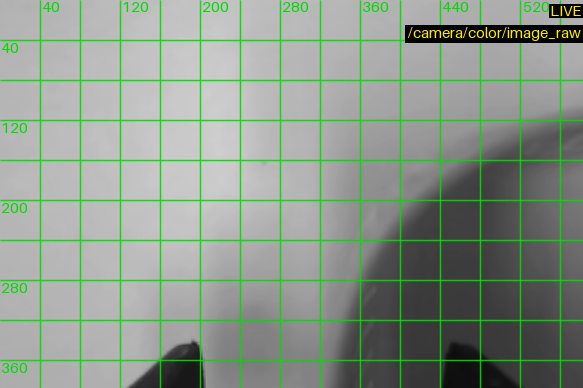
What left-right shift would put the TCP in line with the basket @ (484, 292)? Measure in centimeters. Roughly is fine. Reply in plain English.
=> 5 cm to the right, approximately.
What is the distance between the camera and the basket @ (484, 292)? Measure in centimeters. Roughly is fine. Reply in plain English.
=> It's 16 cm away.
